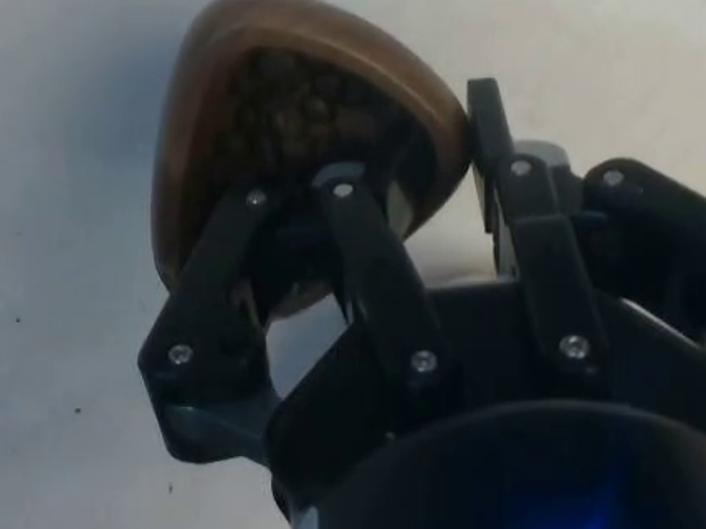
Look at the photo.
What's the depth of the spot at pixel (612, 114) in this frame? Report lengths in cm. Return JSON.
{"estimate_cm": 36.4}
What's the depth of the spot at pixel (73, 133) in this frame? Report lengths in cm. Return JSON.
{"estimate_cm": 34.4}
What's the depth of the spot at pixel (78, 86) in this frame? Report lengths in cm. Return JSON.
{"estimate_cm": 33.5}
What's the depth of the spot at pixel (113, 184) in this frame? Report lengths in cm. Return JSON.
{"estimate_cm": 35.6}
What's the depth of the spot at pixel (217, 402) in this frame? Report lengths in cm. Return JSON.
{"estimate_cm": 15.8}
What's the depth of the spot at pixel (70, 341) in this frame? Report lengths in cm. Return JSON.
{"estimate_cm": 38.9}
